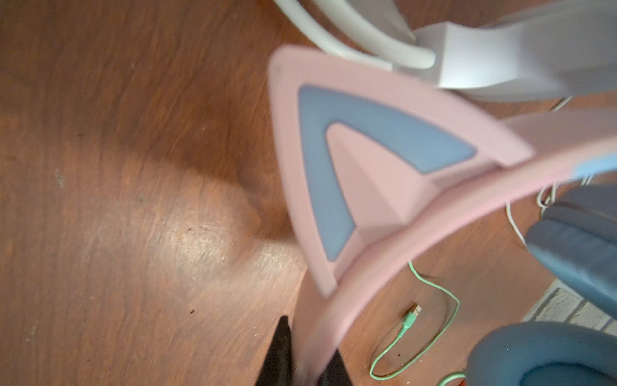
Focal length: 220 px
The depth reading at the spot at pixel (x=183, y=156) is 10.4 cm.
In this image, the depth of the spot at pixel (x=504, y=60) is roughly 8.2 cm.
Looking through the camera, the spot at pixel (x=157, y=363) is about 14.5 cm away.
